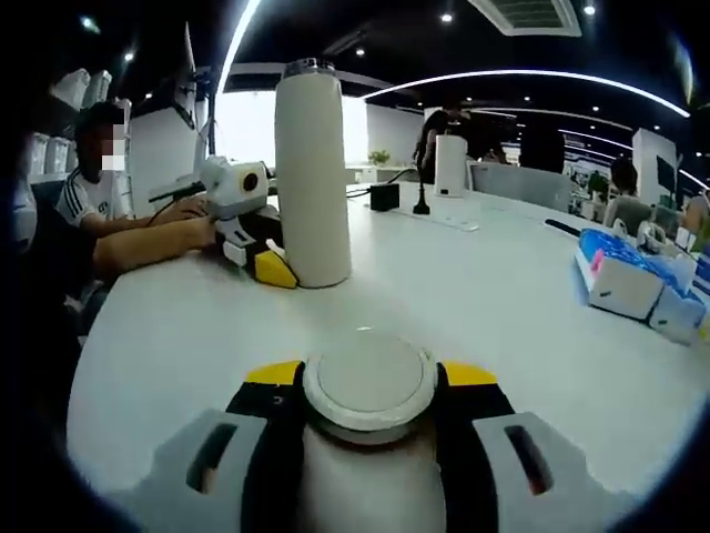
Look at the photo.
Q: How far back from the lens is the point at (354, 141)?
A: 188.2 inches
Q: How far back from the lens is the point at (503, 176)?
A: 38.3 inches
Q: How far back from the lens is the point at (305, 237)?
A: 7.8 inches
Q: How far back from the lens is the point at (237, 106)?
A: 122.6 inches
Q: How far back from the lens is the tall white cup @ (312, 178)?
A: 7.1 inches
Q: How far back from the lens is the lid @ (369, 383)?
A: 3.3 inches
